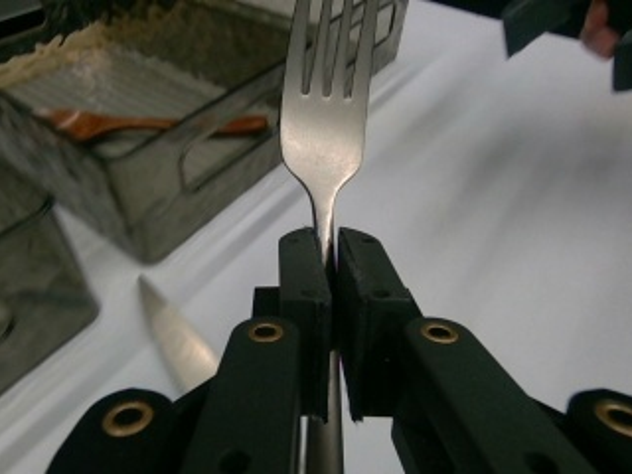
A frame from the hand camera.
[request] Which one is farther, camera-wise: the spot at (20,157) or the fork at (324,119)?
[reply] The spot at (20,157).
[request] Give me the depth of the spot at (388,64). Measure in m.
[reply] About 0.403 m.
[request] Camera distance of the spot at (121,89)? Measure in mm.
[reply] About 349 mm.
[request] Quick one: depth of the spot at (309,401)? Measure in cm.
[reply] About 7.9 cm.
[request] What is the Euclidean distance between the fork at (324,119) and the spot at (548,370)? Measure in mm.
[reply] About 171 mm.
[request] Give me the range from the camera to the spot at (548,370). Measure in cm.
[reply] About 21.4 cm.
